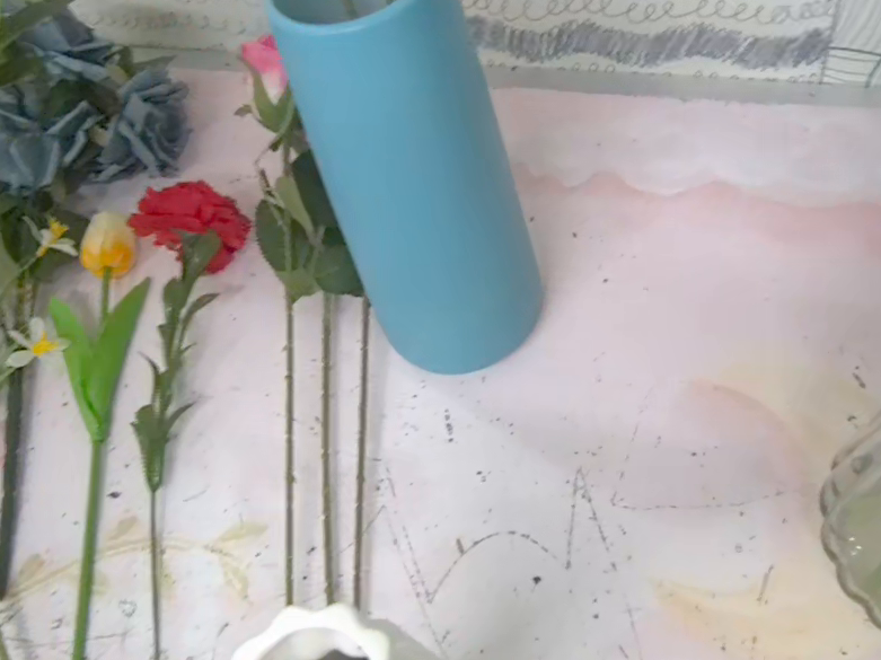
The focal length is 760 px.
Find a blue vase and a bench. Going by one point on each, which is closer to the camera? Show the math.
Blue vase: pixel (406, 158), depth ≈ 31.2 cm
Bench: pixel (708, 452), depth ≈ 39.6 cm
Compare the depths: 31.2 < 39.6
Closer to the camera: blue vase
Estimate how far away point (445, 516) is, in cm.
40.4
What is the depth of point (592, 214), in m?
0.48
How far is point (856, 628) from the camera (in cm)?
34.6
